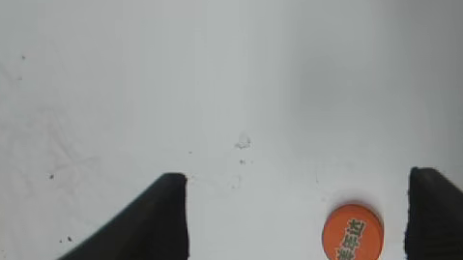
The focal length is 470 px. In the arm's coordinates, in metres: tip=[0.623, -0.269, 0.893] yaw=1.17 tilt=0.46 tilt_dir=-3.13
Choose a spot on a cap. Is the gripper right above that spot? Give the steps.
Cap: pixel (353, 236)
Going straight down, the gripper lands at: (338, 160)
Gap right in the picture ≈ 0.007 m
Gap up in the picture ≈ -0.034 m
Picture right, in the arm's axes = (cos(yaw), sin(yaw)) = (cos(1.17), sin(1.17)) = (0.390, 0.921)
Picture up, in the arm's axes = (-sin(yaw), cos(yaw)) = (-0.921, 0.390)
Move = gap right · picture right + gap up · picture up = 0.007 · (0.390, 0.921) + (-0.034) · (-0.921, 0.390) = (0.034, -0.007) m
New position = tip + move = (0.623, -0.269) + (0.034, -0.007) = (0.657, -0.276) m
Distance to move = √(0.034² + (-0.007)²) = 0.035 m
Lined up (within 0.02 m)? 0.035 ≥ 0.02, so no
